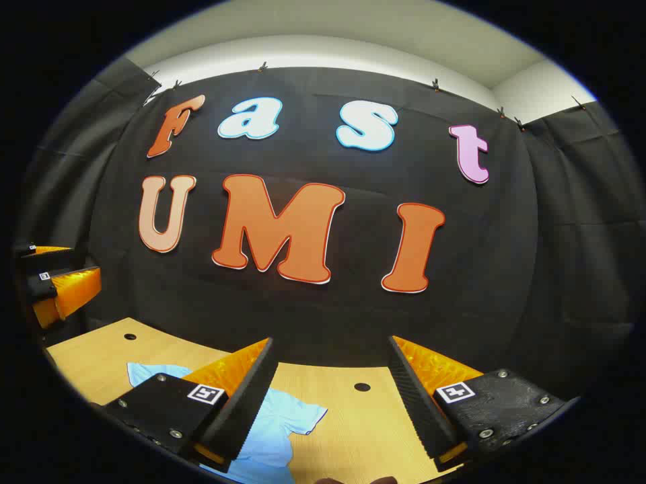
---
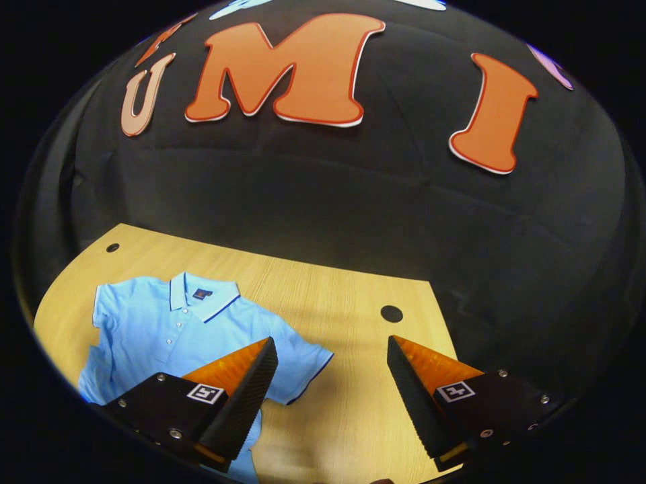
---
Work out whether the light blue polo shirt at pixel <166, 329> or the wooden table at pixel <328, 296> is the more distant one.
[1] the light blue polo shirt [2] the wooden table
[2]
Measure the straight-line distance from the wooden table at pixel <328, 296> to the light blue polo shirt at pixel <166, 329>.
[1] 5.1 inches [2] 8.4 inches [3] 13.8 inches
[3]
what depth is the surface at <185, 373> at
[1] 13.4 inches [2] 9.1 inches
[2]
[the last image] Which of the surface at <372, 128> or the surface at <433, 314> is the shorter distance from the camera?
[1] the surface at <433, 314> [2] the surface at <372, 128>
[2]
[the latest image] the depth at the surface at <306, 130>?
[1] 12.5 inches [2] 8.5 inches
[1]
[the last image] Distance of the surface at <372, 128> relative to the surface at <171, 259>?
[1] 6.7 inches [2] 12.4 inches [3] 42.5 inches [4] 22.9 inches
[4]
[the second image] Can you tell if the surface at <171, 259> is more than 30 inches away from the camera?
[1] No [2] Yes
[1]
